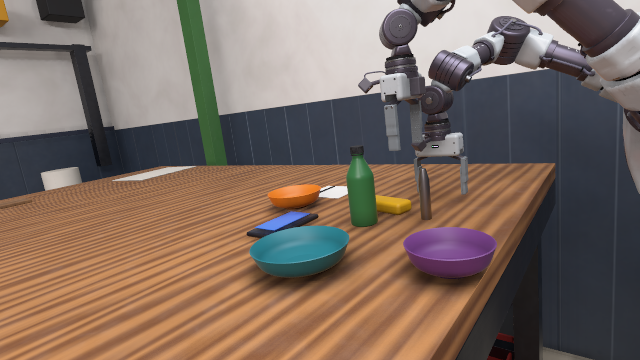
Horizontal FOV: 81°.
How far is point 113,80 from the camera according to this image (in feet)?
11.614

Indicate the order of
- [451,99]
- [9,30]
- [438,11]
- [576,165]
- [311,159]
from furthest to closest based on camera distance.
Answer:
[9,30] > [311,159] > [576,165] > [451,99] > [438,11]

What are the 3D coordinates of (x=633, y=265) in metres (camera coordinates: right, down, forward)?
(1.196, 0.326, 1.425)

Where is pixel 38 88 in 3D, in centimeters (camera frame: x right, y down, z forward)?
(-246.9, -80.3, 327.6)

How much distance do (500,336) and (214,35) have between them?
7.900 feet

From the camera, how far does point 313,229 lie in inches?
28.99

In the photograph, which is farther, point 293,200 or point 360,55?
point 360,55

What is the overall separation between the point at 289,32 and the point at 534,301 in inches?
70.66

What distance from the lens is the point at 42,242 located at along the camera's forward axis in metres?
1.050

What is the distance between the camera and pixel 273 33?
88.00 inches

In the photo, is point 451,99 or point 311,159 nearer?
point 451,99

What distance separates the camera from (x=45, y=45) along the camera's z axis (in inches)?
123.43

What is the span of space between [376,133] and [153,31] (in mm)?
2126

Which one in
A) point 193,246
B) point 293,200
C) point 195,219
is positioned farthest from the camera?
point 195,219

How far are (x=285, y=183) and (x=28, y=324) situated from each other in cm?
96.4

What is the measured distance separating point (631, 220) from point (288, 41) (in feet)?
6.011

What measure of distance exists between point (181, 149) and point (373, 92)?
6.118ft

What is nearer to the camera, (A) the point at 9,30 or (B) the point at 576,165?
(B) the point at 576,165

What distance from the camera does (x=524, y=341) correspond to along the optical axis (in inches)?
51.99

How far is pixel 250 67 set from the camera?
2.414m

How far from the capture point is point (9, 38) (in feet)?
10.211

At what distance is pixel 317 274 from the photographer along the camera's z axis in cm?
62.8

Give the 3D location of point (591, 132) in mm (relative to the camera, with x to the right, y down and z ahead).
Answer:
(1026, -179, 1411)
